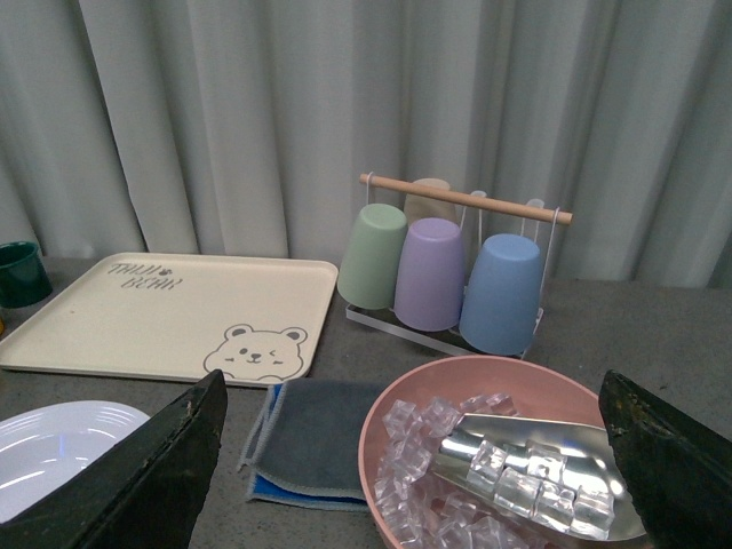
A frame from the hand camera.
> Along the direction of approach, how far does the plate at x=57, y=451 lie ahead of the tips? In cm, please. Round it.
20 cm
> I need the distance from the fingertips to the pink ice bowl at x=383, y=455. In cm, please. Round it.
26 cm
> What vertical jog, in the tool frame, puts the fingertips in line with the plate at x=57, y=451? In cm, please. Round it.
down by 27 cm
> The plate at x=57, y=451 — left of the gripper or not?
yes
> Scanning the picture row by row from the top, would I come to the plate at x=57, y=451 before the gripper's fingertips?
no
